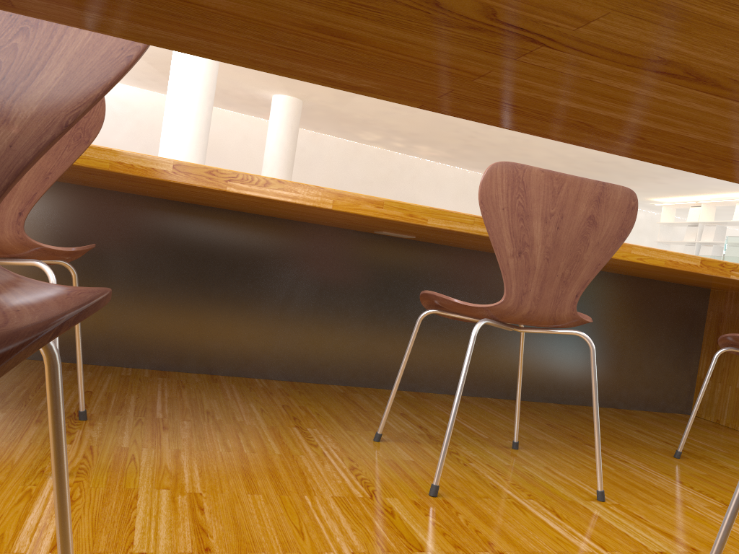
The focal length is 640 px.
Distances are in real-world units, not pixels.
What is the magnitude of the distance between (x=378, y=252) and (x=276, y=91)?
274 inches

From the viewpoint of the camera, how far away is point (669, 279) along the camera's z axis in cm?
248

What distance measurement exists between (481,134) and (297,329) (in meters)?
7.57

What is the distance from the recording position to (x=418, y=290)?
2.36 m

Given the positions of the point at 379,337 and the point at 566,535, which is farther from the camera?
the point at 379,337

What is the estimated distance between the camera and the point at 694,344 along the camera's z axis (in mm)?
2777

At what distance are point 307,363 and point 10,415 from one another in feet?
3.33

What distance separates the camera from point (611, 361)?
8.69ft

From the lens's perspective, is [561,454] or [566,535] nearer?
[566,535]

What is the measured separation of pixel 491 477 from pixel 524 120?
1.19m

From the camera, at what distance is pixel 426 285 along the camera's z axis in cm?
237

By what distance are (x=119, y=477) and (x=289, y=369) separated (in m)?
1.10

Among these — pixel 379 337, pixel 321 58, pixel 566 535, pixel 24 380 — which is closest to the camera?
pixel 321 58

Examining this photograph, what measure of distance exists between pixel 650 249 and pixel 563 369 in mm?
911

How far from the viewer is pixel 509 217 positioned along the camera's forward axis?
1317mm

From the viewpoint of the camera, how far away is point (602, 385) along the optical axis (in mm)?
2642

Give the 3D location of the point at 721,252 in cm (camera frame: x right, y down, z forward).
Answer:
(569, -40, 1035)

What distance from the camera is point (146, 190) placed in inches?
70.7

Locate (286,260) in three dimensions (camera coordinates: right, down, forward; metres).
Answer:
(-0.28, -0.06, 2.20)

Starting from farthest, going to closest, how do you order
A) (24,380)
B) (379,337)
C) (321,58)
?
(379,337), (24,380), (321,58)

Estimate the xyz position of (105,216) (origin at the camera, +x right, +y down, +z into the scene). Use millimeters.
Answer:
(-831, -190, 2016)

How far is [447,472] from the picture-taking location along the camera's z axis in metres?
1.46

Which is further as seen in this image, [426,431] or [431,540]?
[426,431]
